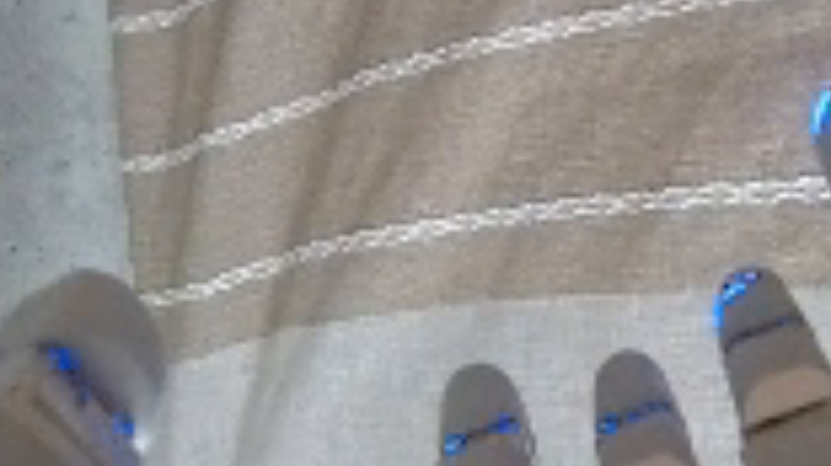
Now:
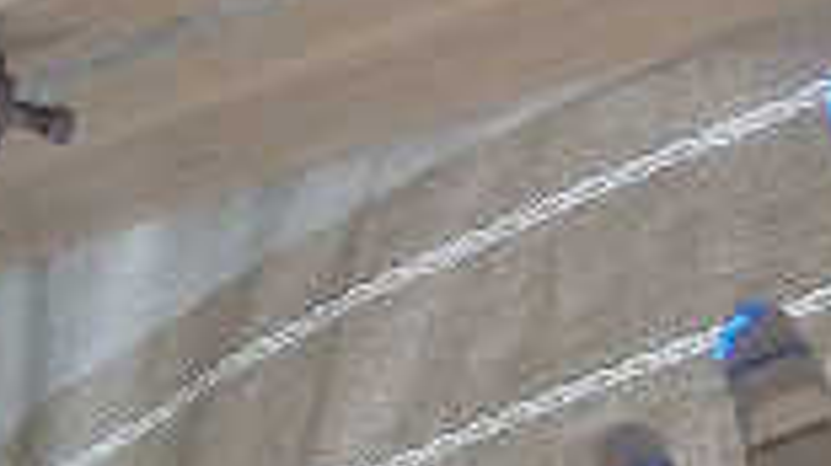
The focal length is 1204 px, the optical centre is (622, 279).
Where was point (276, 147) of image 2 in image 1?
out of view
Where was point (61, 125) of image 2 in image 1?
out of view
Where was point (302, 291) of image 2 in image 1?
out of view
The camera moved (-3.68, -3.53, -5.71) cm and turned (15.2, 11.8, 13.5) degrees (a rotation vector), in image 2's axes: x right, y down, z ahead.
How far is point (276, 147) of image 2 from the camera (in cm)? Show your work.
Same point in image 1: out of view, so can't triangulate
Depth ≈ 74.1 cm
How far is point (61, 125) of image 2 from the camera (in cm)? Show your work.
Same point in image 1: out of view, so can't triangulate
Depth ≈ 48.4 cm
